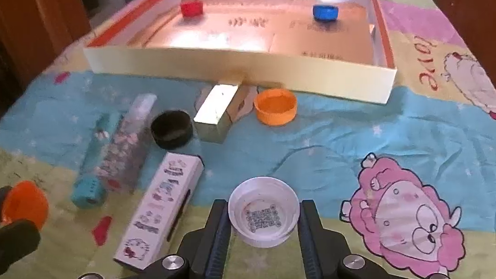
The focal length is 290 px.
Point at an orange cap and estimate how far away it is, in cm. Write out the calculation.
Pixel: (275, 107)
Opposite edges: (255, 107), (297, 107)
Size in pixels = 297 - 255 = 42 px
True size: about 3.0 cm
Distance from the camera = focal length * true size / size in pixels = 290 * 3.0 / 42 = 20.7 cm
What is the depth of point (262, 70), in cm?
21.9
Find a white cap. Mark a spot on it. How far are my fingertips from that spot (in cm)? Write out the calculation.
Where the fingertips would meet: pixel (268, 212), depth: about 12.9 cm
White cap: pixel (262, 206), depth: about 12.4 cm
Forward = object depth - fingertip depth = 12.4 - 12.9 = -0.5 cm
Right of the fingertips: about -0.3 cm
Down from the fingertips: about -0.5 cm
Total distance = sqrt(forward^2 + right^2 + down^2) = sqrt((-0.5)^2 + (-0.3)^2 + (-0.5)^2) = 0.8 cm
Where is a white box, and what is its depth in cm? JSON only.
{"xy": [145, 241], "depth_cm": 13.1}
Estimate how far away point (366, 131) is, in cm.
19.1
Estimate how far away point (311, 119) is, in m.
0.203
